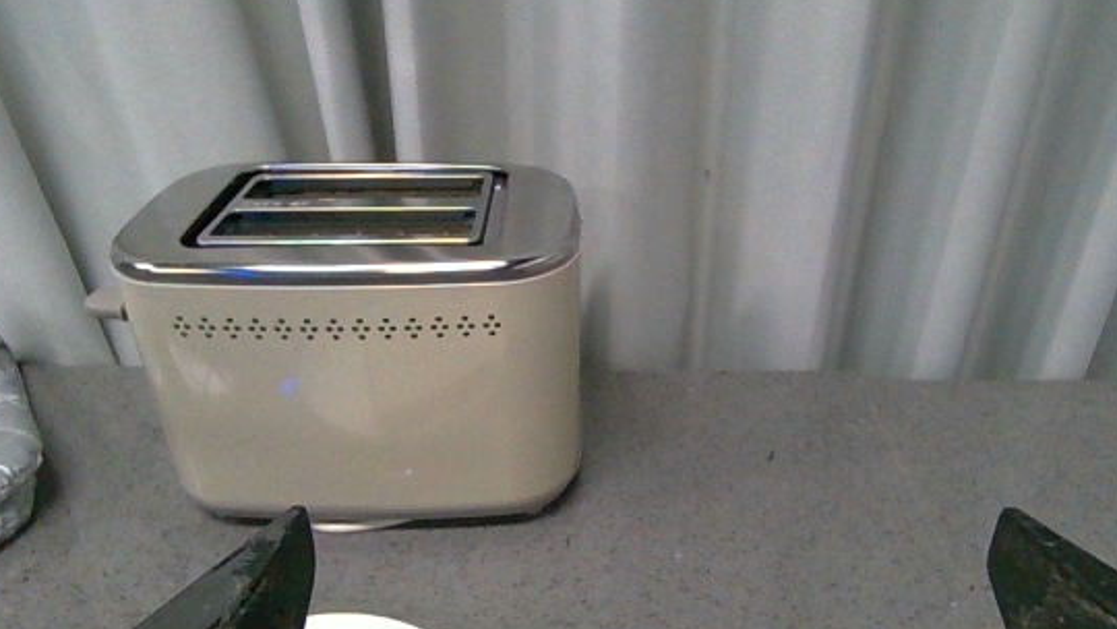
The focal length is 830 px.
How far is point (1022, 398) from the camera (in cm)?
63.0
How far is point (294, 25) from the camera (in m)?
0.554
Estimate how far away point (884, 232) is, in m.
0.639
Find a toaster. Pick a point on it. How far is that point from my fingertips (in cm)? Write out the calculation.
Where the fingertips would meet: pixel (632, 530), depth ≈ 10.0 cm
Toaster: pixel (356, 330), depth ≈ 42.1 cm
Forward = object depth − fingertip depth = 42.1 − 10.0 = 32.1 cm
Right of the fingertips ≈ -11.6 cm
Down from the fingertips ≈ -3.0 cm
Total distance = √(forward² + right² + down²) = √(32.1² + (-11.6)² + (-3.0)²) = 34.3 cm
